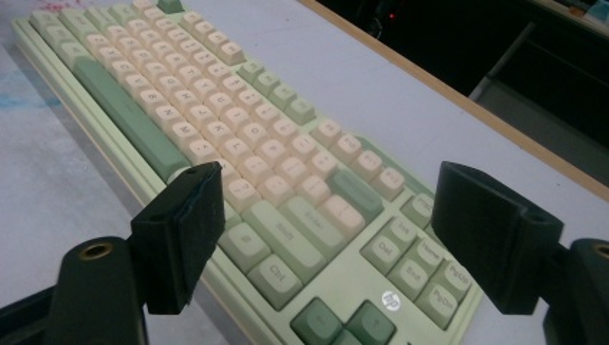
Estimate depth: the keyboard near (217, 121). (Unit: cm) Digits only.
21.0
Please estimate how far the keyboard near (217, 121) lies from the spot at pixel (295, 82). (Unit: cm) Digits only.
14.4
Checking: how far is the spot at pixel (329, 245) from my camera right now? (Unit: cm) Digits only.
16.8
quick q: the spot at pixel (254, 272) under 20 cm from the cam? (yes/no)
Yes.
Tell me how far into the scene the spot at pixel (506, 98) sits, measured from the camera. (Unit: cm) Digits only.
144.3
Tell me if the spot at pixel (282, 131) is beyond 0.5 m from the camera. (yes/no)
No.
